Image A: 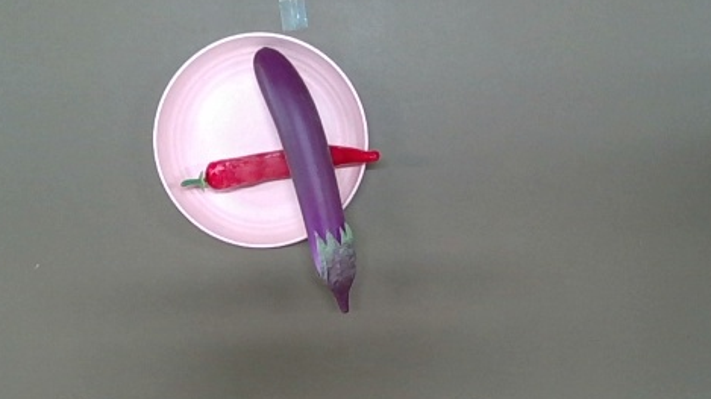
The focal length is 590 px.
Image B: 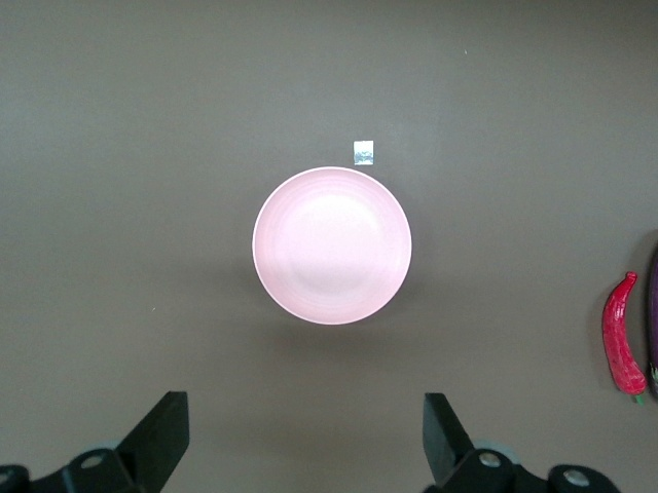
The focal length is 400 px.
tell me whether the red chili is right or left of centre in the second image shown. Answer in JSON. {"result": "right"}
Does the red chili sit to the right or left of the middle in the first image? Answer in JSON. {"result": "left"}
